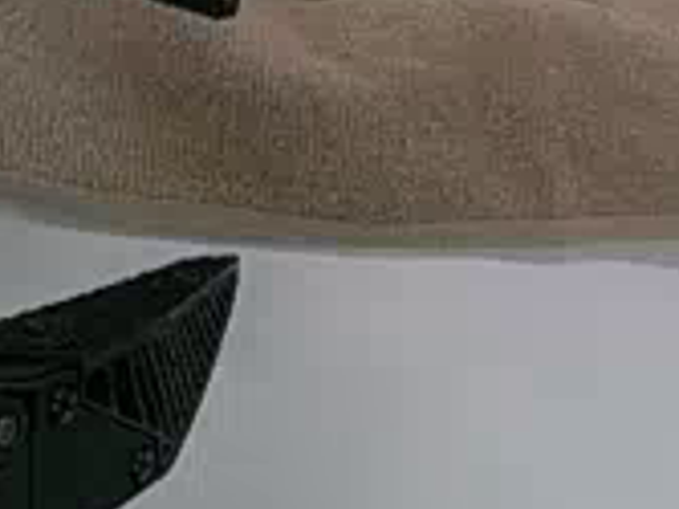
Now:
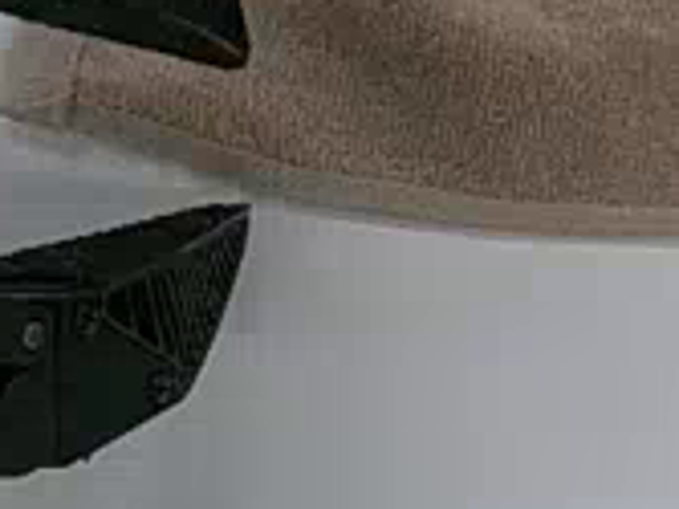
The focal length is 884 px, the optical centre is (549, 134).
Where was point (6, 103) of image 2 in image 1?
out of view
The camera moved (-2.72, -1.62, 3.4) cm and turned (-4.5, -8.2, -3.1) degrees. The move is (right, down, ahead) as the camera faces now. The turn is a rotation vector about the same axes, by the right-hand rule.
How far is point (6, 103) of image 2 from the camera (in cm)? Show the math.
Match in image 1: out of view, so can't triangulate
Depth ~ 20.1 cm
